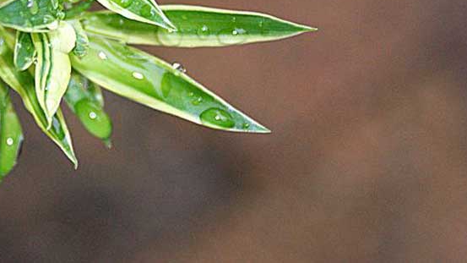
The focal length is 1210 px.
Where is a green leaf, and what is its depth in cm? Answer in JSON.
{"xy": [195, 27], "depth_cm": 24.3}
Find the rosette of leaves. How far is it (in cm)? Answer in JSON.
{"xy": [75, 40], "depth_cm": 22.7}
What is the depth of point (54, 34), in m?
0.23
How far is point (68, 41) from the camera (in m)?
0.23
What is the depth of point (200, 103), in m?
0.24
